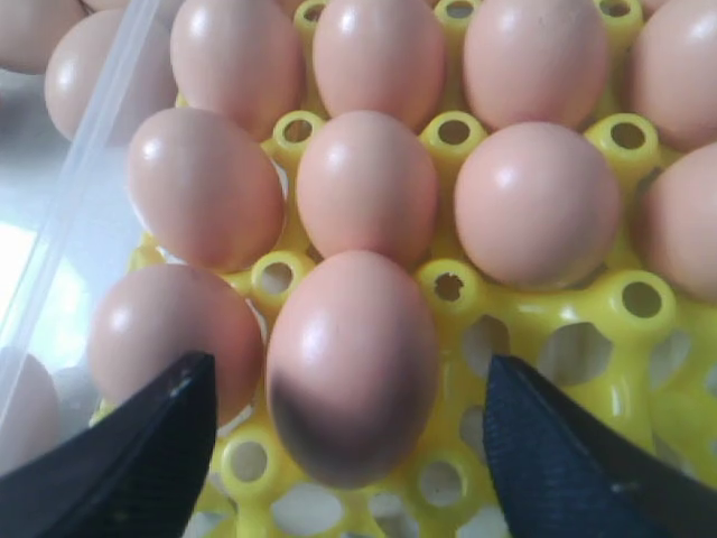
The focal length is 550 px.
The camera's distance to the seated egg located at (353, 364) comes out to 11.3 cm.
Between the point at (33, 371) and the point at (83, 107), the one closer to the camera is the point at (33, 371).
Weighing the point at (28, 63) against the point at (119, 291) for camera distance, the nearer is the point at (119, 291).
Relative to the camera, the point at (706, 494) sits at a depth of 7.0 cm.
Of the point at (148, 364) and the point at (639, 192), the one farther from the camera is the point at (639, 192).
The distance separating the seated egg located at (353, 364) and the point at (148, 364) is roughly 5.1 cm.
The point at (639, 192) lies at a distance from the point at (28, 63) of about 23.3 cm.
